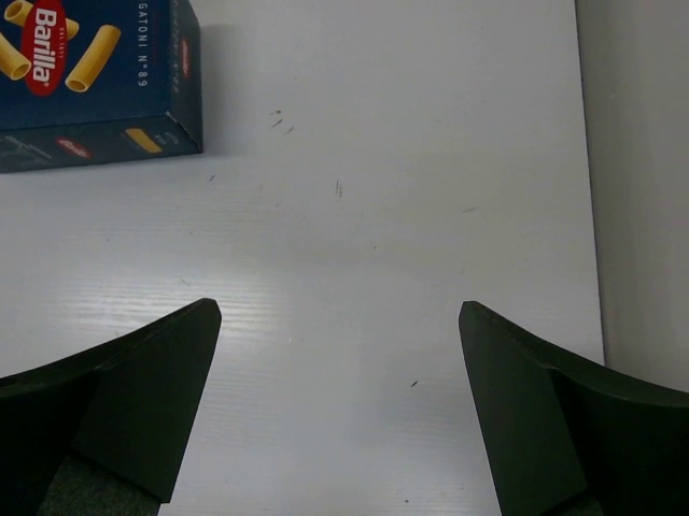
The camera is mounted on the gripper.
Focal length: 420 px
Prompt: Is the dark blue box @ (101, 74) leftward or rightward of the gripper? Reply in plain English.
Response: In this image, the dark blue box @ (101, 74) sits on the gripper's left.

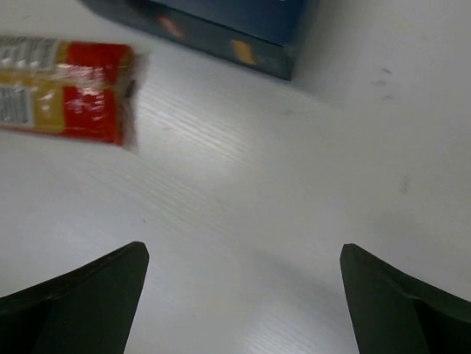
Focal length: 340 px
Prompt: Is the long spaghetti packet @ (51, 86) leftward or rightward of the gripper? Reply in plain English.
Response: In this image, the long spaghetti packet @ (51, 86) sits on the gripper's left.

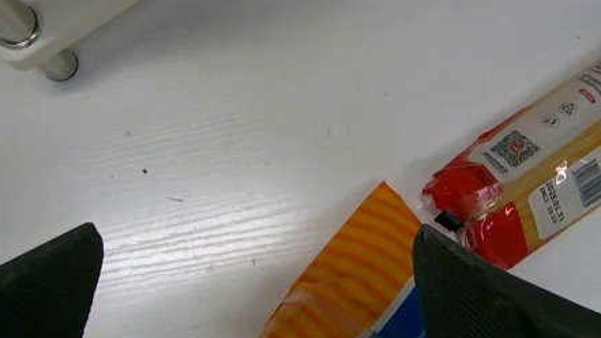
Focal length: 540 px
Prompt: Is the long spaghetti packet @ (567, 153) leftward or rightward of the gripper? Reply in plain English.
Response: In this image, the long spaghetti packet @ (567, 153) sits on the gripper's right.

